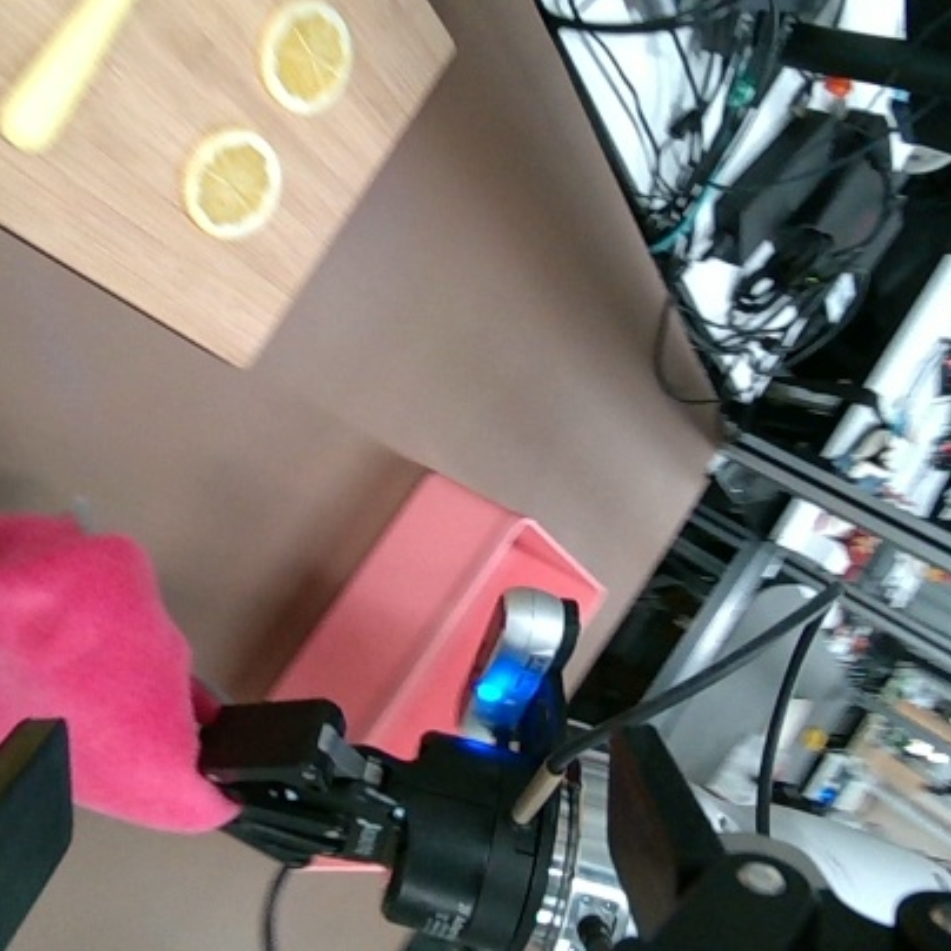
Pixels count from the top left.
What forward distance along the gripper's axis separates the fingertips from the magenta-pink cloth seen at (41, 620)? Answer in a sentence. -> The approach-axis offset between the TCP and the magenta-pink cloth seen at (41, 620) is 8.7 inches.
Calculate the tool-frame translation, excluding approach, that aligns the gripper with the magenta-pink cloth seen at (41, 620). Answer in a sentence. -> The alignment correction needed for the magenta-pink cloth seen at (41, 620) in gripper coordinates is 5.7 inches to the left and 2.1 inches down.
